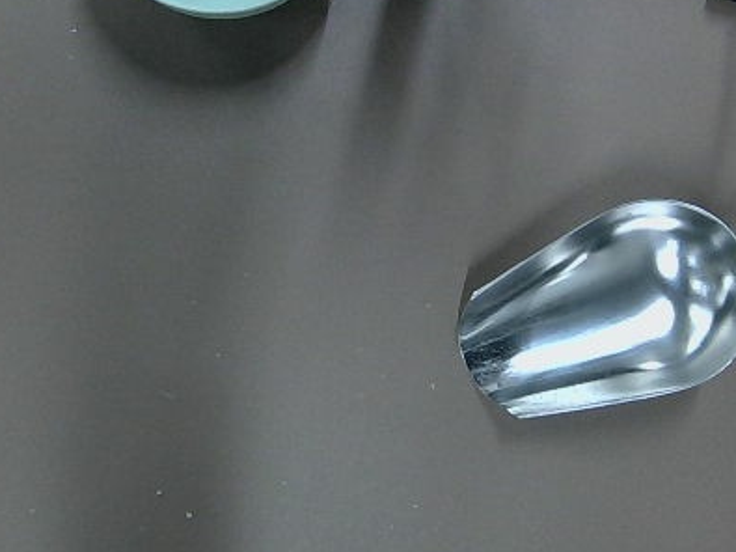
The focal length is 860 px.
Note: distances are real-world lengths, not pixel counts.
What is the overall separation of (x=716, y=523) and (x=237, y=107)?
34.3 cm

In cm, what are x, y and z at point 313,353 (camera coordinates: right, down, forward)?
(-2.9, 4.1, 46.0)

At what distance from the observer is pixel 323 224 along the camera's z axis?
0.463 meters

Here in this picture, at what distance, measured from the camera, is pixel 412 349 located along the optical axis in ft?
1.522

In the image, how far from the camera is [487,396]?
466 mm

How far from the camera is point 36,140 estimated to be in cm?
45.3

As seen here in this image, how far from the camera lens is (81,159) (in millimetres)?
454

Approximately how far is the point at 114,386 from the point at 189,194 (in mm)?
108

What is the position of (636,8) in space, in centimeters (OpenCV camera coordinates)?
(15.2, -15.1, 48.1)

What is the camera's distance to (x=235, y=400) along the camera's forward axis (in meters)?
0.456

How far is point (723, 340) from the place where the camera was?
1.436ft

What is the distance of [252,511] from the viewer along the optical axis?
0.454m

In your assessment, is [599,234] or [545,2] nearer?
[599,234]

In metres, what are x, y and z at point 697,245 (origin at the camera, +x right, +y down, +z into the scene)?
(0.170, -0.016, 0.444)

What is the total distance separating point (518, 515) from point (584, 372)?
0.085 m

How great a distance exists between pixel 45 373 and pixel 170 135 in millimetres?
140

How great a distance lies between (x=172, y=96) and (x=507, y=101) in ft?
0.601

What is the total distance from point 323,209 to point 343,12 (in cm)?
11.0

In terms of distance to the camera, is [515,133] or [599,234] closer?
[599,234]

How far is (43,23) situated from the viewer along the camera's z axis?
455mm
